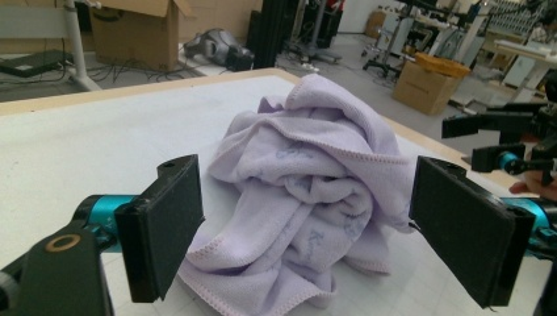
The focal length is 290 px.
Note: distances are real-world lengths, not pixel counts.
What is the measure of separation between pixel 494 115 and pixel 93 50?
2553 mm

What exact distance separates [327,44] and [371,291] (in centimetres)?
403.9

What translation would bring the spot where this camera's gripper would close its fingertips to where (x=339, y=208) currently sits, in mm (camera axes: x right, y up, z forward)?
(33, -28, 86)

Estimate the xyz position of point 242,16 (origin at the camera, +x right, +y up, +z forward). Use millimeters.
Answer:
(-376, 1453, 2926)

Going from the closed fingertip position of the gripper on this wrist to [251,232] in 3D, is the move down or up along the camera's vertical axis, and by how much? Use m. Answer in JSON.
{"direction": "down", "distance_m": 0.042}

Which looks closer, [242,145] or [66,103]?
[242,145]

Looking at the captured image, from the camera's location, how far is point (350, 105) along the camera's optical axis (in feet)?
0.701

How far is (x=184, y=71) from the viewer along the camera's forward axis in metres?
2.231

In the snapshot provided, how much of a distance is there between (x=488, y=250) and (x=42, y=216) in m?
0.258

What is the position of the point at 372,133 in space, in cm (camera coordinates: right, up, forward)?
(7.1, 1.8, 21.6)

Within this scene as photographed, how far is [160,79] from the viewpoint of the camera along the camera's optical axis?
2035mm

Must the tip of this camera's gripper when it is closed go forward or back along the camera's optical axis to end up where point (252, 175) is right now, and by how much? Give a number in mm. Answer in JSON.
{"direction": "forward", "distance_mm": 91}

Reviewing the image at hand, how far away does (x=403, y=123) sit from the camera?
2.292 meters

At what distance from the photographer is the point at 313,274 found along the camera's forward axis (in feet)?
0.651

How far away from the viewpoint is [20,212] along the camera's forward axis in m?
0.202

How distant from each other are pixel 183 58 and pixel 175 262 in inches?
102.84

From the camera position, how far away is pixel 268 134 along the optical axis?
0.729ft

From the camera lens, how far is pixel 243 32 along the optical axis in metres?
3.017

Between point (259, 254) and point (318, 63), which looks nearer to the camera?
point (259, 254)

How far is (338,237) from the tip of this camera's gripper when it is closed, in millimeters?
95

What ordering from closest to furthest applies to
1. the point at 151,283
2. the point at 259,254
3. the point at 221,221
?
the point at 151,283, the point at 259,254, the point at 221,221

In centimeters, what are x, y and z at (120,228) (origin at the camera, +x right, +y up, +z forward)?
(-3.6, -1.6, 6.4)

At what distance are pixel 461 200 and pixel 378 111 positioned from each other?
8.177ft

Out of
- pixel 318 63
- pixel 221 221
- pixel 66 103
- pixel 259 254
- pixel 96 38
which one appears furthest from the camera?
pixel 318 63

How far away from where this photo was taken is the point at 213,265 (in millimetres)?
172

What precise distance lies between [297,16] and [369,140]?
3592 mm
